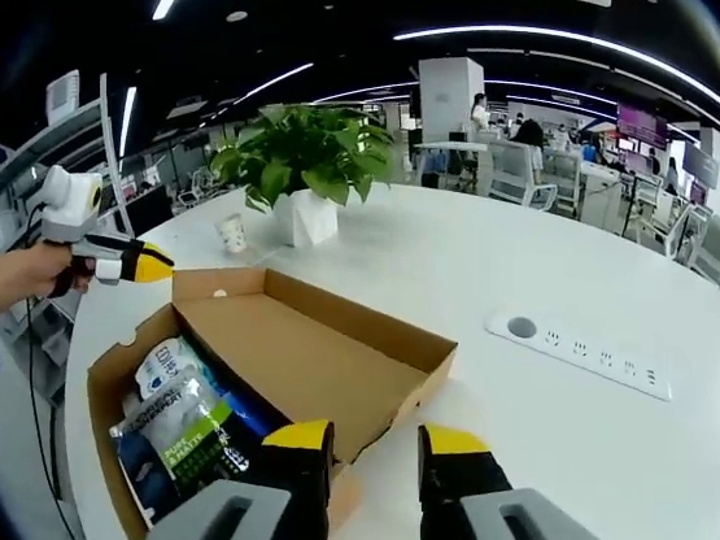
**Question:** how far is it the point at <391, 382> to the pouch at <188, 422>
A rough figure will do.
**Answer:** 179 mm.

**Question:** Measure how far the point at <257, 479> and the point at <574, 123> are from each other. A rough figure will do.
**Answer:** 7179 mm.

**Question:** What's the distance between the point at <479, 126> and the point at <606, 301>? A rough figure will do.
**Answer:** 5020 mm.

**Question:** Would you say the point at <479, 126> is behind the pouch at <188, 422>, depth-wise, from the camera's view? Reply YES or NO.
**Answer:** YES.

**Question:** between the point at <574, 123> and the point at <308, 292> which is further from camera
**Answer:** The point at <574, 123>.

